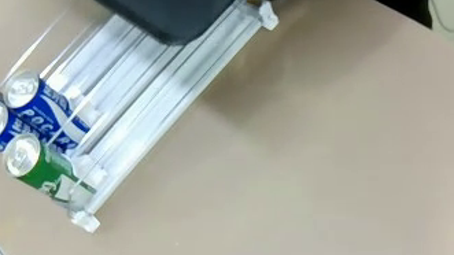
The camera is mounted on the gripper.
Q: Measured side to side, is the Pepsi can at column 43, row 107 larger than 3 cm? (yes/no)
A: yes
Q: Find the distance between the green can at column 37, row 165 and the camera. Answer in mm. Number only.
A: 521
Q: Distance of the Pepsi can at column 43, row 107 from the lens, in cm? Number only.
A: 57.9
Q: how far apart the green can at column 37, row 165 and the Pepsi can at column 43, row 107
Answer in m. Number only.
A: 0.090
